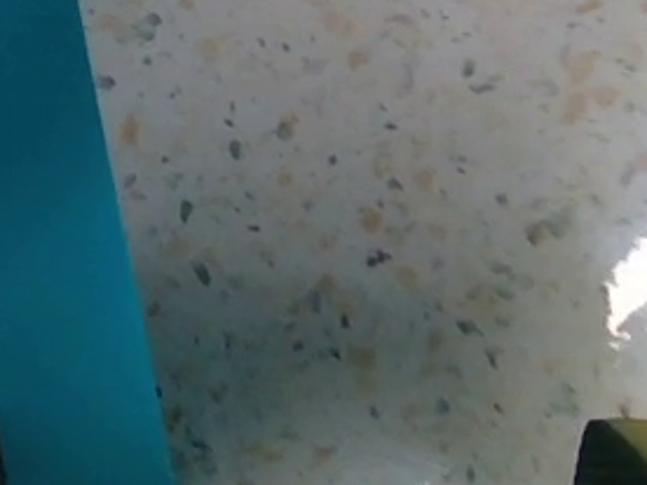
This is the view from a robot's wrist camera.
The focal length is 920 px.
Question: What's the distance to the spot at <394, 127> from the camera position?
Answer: Around 114mm.

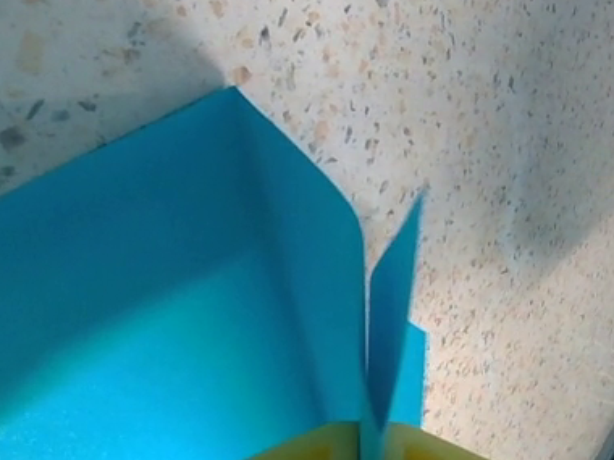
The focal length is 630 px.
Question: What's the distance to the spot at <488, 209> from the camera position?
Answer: Around 200mm.

